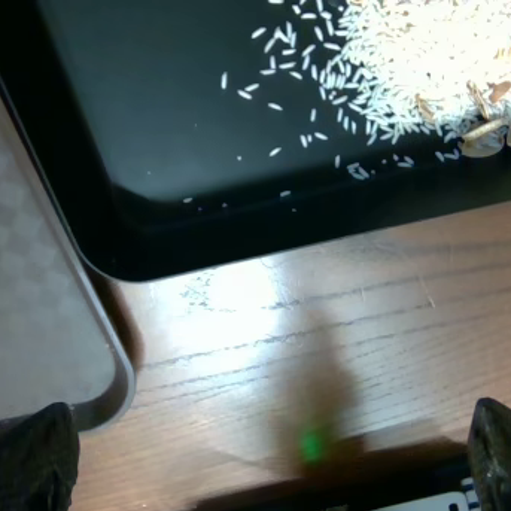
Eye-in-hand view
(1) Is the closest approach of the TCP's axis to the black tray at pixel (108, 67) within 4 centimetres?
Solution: No.
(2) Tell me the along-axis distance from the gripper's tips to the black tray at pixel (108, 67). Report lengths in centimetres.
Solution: 16.2 centimetres.
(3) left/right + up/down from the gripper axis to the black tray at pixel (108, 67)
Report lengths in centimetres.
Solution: 7.1 centimetres left, 6.2 centimetres up.
